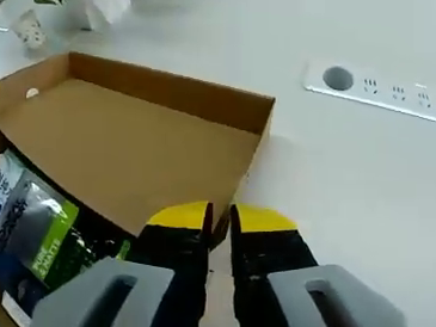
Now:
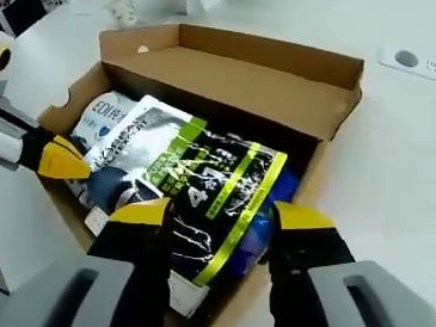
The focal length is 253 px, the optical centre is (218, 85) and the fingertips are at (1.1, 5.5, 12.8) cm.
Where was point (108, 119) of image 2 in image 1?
out of view
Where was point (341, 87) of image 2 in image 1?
[247, 131]
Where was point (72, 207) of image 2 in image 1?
out of view
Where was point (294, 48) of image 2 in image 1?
[192, 86]
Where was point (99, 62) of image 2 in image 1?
out of view
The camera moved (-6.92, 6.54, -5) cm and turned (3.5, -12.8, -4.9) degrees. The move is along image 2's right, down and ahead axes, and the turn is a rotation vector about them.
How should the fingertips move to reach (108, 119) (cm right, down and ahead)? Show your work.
In image 1: out of view, so can't triangulate
Estimated depth ≈ 25.7 cm
Right of the camera ≈ -12.2 cm
Down from the camera ≈ 3.8 cm
Offset = (right, down, depth) - fingertips = (-12.2, 3.8, 25.7) - (1.1, 5.5, 12.8) = (-13.3, -1.7, 12.9) cm
Between the fingers? no
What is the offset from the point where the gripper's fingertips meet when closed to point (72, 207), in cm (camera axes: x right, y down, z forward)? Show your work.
In image 1: out of view, so can't triangulate
Estimated depth ≈ 18.7 cm
Right of the camera ≈ -13.7 cm
Down from the camera ≈ 11.3 cm
Offset = (right, down, depth) - fingertips = (-13.7, 11.3, 18.7) - (1.1, 5.5, 12.8) = (-14.8, 5.8, 5.9) cm
Between the fingers? no
